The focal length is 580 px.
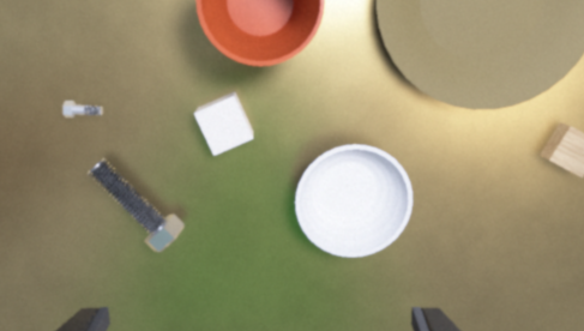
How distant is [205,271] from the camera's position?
53.4 cm

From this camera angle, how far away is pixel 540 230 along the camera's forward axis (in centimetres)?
54.2

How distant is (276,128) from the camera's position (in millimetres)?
503

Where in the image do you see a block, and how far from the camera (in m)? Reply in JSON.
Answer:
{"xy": [224, 124], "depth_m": 0.471}

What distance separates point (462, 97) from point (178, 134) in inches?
9.48

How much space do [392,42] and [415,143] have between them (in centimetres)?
9.5

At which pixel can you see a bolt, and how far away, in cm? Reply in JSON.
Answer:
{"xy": [139, 208], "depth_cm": 49.2}

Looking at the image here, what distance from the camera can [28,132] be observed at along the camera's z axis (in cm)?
49.1

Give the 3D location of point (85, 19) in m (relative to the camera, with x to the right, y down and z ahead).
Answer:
(-0.170, -0.120, 0.469)

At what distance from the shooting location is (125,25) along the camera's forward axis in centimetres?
47.2

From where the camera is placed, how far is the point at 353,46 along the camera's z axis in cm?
48.8

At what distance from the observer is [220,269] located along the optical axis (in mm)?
534

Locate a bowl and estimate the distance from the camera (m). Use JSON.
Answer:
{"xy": [354, 200], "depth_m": 0.520}

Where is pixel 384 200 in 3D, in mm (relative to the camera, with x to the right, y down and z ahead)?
(80, 30, 516)

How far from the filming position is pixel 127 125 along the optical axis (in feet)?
1.621
